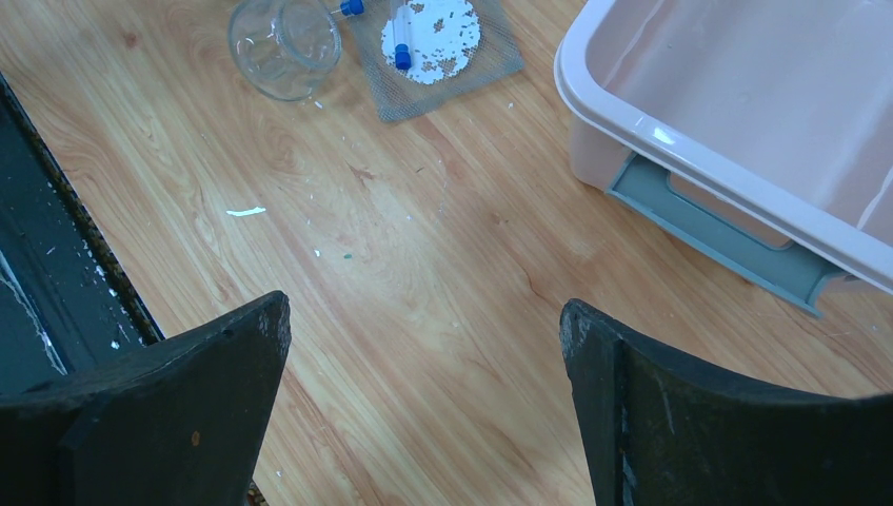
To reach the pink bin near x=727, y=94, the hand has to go right.
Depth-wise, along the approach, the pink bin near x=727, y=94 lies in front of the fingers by 8.9 inches.
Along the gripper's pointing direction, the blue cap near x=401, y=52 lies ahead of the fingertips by 10.8 inches.
